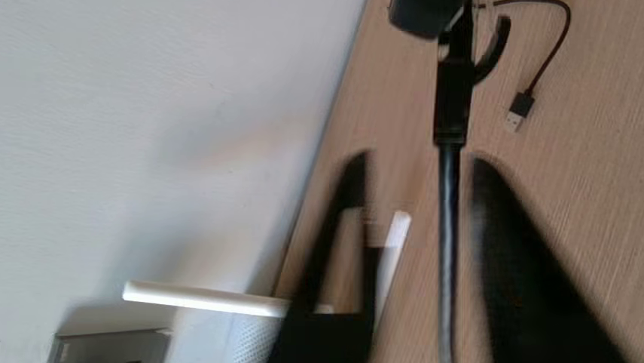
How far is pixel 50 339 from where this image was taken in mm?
372

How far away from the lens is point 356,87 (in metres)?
0.546

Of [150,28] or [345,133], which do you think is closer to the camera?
[150,28]

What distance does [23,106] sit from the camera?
32.6 centimetres

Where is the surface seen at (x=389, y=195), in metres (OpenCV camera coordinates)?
(0.067, 0.014, 0.485)

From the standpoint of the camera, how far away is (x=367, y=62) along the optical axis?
0.543 metres

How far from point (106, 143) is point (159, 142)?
0.038 meters

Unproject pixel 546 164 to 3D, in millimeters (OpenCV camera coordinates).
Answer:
(185, -14, 385)

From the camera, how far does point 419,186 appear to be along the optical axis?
0.464 meters

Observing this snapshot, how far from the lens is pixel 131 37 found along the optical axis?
0.359m

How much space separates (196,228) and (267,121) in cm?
11.4

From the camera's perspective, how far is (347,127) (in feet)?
1.784

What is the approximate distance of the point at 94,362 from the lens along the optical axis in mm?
398

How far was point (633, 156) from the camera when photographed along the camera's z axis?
340 mm

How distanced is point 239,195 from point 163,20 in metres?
0.161

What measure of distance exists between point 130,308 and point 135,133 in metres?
0.142

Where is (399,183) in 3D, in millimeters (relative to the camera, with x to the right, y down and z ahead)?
(77, 2, 480)

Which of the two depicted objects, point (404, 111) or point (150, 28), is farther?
point (404, 111)

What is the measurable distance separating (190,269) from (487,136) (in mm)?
288

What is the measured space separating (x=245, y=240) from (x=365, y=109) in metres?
0.188

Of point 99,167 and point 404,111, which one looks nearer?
point 99,167
